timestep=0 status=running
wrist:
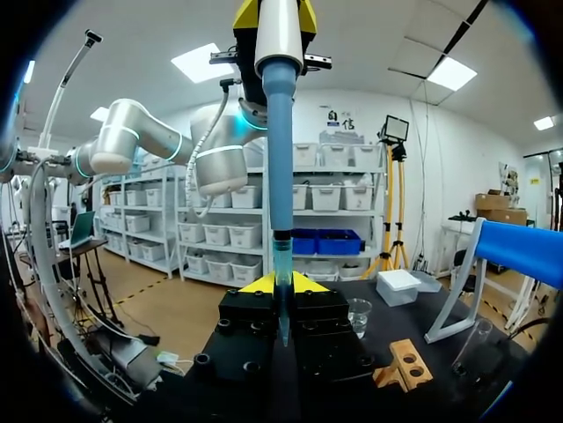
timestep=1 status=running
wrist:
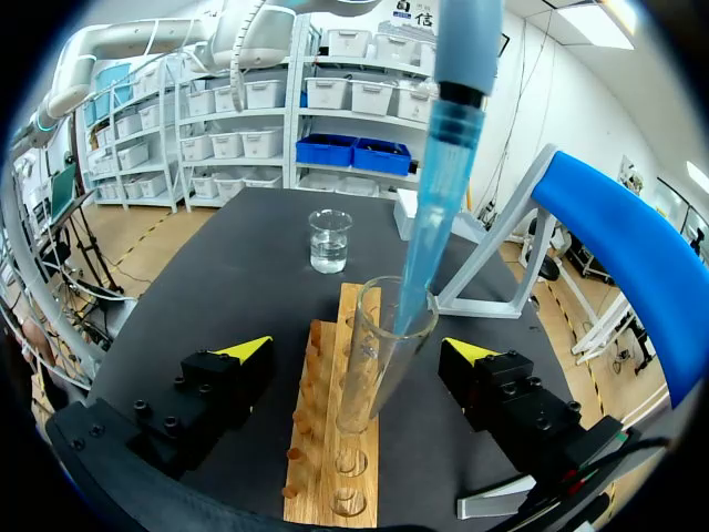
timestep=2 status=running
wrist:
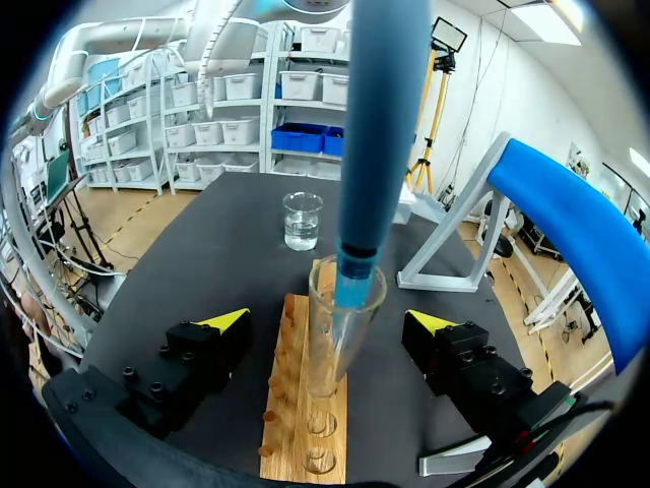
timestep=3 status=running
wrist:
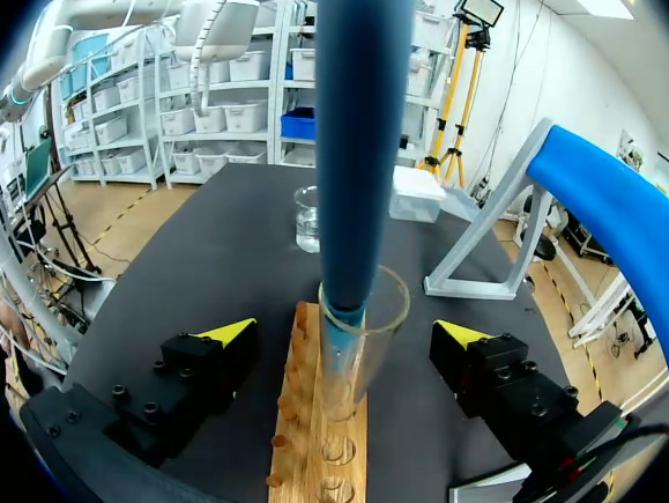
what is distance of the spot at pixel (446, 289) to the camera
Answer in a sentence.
It's about 0.32 m away.
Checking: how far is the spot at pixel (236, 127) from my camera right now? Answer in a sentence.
That's 1.62 m.
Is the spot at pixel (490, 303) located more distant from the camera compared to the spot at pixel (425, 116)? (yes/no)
no
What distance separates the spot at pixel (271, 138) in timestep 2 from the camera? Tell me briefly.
About 1.61 m.
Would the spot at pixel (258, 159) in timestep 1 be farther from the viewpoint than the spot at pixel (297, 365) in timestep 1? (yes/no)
yes
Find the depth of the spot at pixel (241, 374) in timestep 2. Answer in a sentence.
The camera is 0.19 m from the spot at pixel (241, 374) in timestep 2.
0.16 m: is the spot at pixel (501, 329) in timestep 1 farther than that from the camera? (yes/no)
yes
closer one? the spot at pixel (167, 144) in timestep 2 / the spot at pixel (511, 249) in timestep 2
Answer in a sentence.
The spot at pixel (511, 249) in timestep 2 is closer to the camera.
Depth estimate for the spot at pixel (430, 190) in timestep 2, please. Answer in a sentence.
The camera is 1.95 m from the spot at pixel (430, 190) in timestep 2.
